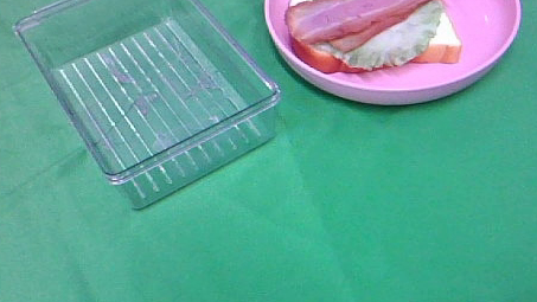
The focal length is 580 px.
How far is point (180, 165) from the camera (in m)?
0.404
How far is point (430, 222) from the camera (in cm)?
40.5
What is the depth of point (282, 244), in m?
0.399
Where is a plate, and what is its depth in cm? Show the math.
Location: (483, 4)
Opposite edges: (267, 22), (518, 22)
Apparent size = 518 - 267 = 251 px
Actual size ≈ 20.3 cm
Distance from the camera = focal length * actual size / apparent size = 580 * 20.3 / 251 = 46.9 cm
